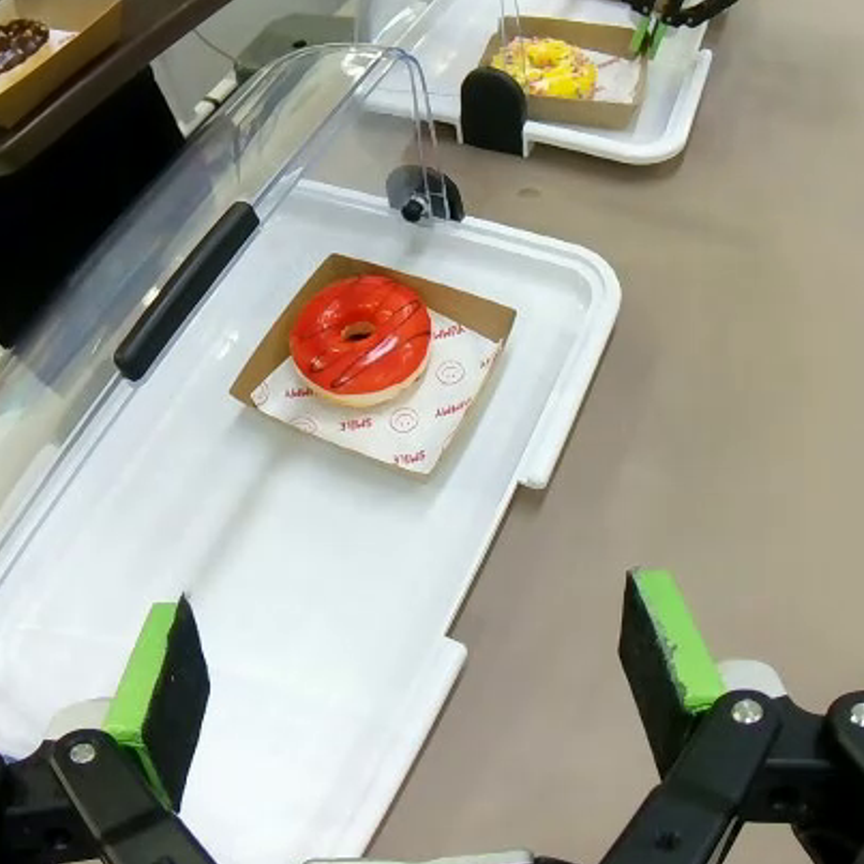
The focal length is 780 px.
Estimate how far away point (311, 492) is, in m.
0.47
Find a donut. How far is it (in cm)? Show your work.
Position in the image: (361, 335)
Endpoints: (290, 340), (429, 340)
Apparent span = 429 - 290 = 139 px
Real span ~ 8.8 cm
Distance = focal length * real span / apparent span = 780 * 8.8 / 139 = 49.4 cm
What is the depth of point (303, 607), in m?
0.43
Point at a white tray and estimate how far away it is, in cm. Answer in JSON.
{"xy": [322, 564], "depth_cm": 44.0}
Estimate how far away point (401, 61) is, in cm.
43.7
